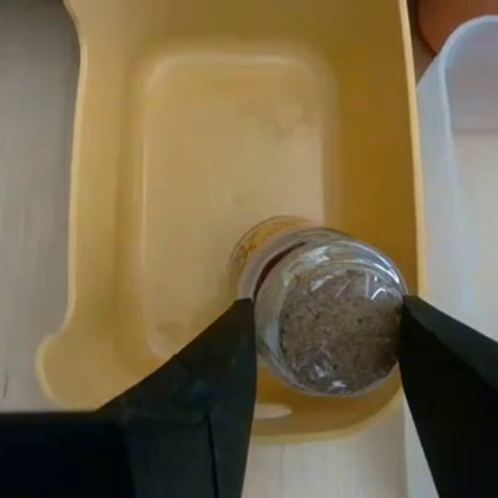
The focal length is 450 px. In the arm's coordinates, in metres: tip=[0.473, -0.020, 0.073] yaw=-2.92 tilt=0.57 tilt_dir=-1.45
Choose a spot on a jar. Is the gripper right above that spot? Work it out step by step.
Jar: at (324, 284)
Where the gripper would land: (321, 326)
Offset right in the image ≈ -0.001 m
Offset up in the image ≈ 0.008 m
Image right, in the arm's axes = (cos(yaw), sin(yaw)) = (cos(-2.92), sin(-2.92)) = (-0.976, -0.220)
Image up, in the arm's axes = (-sin(yaw), cos(yaw)) = (0.220, -0.976)
Move = offset right × image right + offset up × image up = -0.001 × (-0.976, -0.220) + 0.008 × (0.220, -0.976) = (0.003, -0.008) m
Target = tip + move = (0.473, -0.020) + (0.003, -0.008) = (0.476, -0.028) m
Length of the move = √(0.003² + (-0.008)²) = 0.009 m
Lined up (within 0.02 m)? 0.009 < 0.02, so yes
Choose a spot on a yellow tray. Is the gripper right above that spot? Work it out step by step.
Yellow tray: at (246, 111)
Where the gripper would land: (321, 326)
Offset right in the image ≈ -0.020 m
Offset up in the image ≈ 0.092 m
Image right, in the arm's axes = (cos(yaw), sin(yaw)) = (cos(-2.92), sin(-2.92)) = (-0.976, -0.220)
Image up, in the arm's axes = (-sin(yaw), cos(yaw)) = (0.220, -0.976)
Move = offset right × image right + offset up × image up = -0.020 × (-0.976, -0.220) + 0.092 × (0.220, -0.976) = (0.040, -0.085) m
Target = tip + move = (0.473, -0.020) + (0.040, -0.085) = (0.513, -0.105) m
Length of the move = √(0.040² + (-0.085)²) = 0.094 m
Lined up (within 0.02 m)? 0.094 ≥ 0.02, so no
